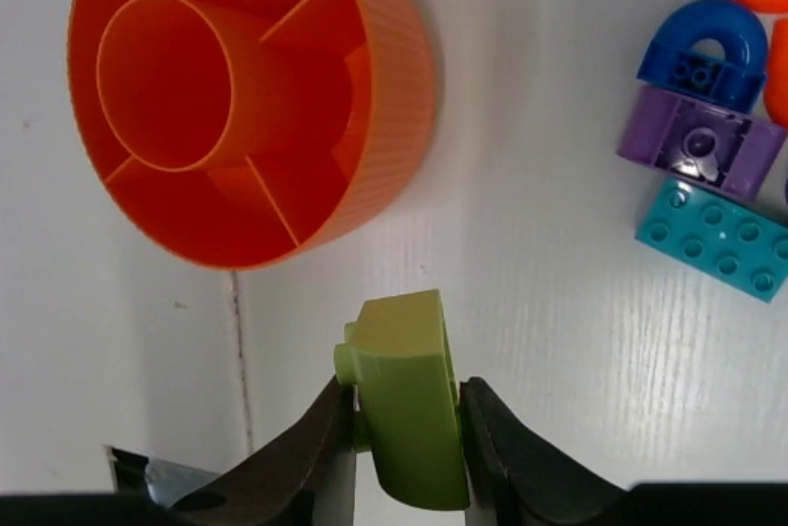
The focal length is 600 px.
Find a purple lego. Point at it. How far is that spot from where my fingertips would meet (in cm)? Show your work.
Where the fingertips would meet: at (408, 390), depth ≈ 14.9 cm
Purple lego: at (719, 148), depth ≈ 24.7 cm
Ahead = object depth − fingertip depth = 24.7 − 14.9 = 9.8 cm
Right of the fingertips ≈ 12.8 cm
Down from the fingertips ≈ -8.6 cm
Total distance = √(ahead² + right² + down²) = √(9.8² + 12.8² + (-8.6)²) = 18.3 cm
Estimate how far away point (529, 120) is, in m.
0.29
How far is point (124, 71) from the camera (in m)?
0.23
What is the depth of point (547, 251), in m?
0.30
